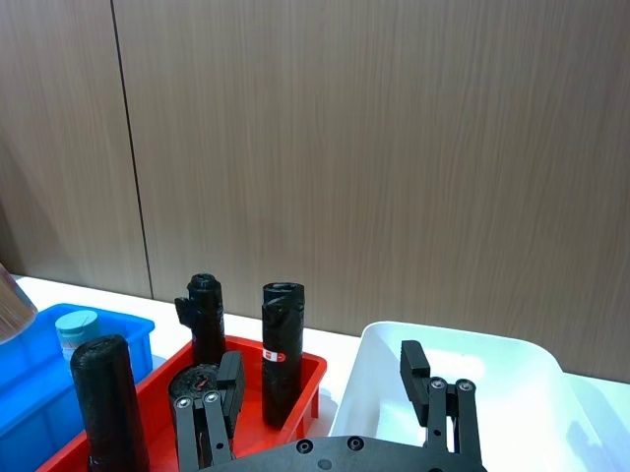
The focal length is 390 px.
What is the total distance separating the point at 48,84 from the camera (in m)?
0.67

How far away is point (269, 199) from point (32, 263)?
22.73 inches

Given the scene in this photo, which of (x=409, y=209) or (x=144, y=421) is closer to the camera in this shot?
(x=144, y=421)

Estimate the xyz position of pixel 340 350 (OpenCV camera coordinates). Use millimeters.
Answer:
(42, 177, 601)

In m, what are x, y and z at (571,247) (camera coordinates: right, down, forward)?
(0.335, 0.014, 0.499)

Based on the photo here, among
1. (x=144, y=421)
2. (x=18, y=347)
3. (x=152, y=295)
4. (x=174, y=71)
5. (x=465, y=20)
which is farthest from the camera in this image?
(x=152, y=295)

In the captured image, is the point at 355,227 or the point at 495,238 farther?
the point at 355,227

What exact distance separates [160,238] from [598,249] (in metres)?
0.67

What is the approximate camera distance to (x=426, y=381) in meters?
0.14

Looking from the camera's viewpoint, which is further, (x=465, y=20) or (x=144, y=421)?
(x=465, y=20)

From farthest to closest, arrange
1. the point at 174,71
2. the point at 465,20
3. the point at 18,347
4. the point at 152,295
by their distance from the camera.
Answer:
1. the point at 152,295
2. the point at 174,71
3. the point at 18,347
4. the point at 465,20

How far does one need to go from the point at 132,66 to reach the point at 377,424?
635 mm

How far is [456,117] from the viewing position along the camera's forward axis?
49.6 cm

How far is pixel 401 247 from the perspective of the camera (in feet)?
1.87

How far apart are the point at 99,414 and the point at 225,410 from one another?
23.4cm

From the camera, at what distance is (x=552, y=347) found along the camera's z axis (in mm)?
545

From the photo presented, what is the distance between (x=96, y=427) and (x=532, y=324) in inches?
21.20

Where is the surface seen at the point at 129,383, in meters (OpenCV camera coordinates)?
(-0.155, 0.123, 0.323)

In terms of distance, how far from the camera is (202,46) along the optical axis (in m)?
0.57

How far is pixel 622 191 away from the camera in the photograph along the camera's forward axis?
46.3cm

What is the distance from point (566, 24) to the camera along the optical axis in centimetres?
43.2

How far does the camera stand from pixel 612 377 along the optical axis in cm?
53.2

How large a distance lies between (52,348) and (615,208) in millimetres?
783
